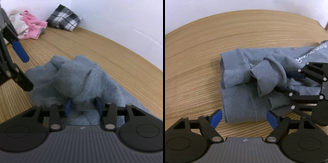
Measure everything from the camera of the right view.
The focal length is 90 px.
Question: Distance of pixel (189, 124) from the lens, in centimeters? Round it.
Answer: 8 centimeters

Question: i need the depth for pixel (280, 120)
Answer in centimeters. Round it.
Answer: 9 centimeters

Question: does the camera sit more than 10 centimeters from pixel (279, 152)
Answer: nope

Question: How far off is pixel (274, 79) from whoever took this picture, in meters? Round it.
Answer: 0.17 meters

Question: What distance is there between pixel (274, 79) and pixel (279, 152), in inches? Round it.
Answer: 6 inches

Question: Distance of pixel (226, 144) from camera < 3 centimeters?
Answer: nope

